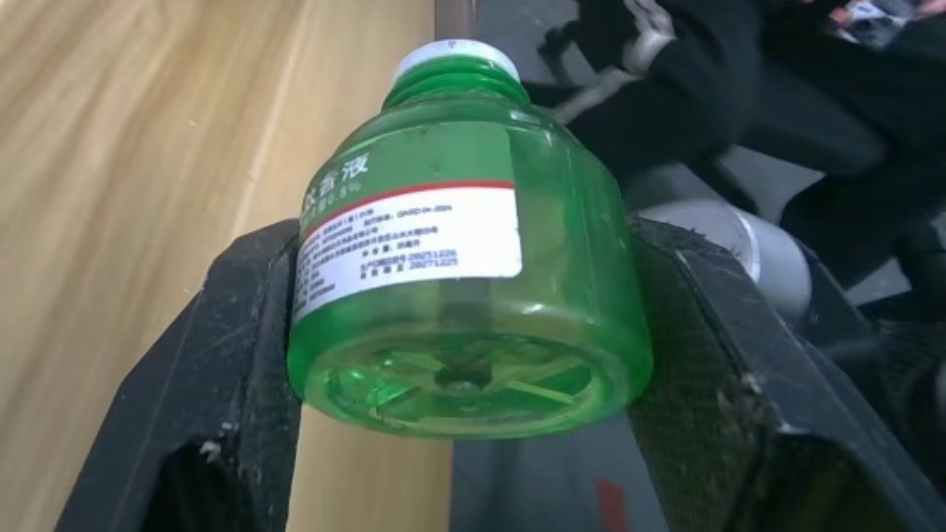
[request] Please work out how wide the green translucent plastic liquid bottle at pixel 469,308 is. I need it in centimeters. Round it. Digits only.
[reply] 4
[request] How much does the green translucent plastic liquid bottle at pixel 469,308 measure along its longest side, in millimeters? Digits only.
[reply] 56
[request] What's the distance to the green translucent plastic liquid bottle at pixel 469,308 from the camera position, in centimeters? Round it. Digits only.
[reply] 7
